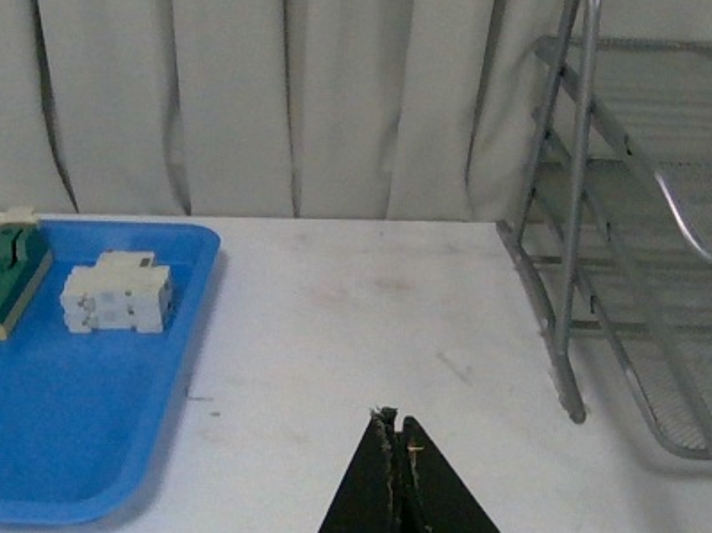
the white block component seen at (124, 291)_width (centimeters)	8.1
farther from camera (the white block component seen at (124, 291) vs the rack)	white block component
